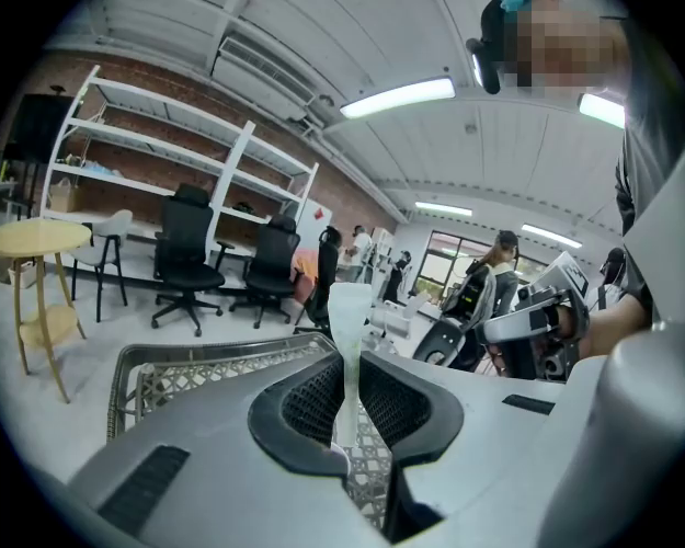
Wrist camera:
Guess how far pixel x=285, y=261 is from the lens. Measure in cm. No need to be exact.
Depth: 188 cm.
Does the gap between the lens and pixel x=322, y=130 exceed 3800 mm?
No.
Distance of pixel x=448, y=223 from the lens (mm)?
Roughly 4077 mm from the viewpoint.
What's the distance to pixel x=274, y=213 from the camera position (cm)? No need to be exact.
236 cm from the camera.
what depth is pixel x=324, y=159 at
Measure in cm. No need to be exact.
I'd say 262 cm.
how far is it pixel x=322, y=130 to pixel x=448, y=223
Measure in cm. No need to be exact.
Estimated: 393 cm.
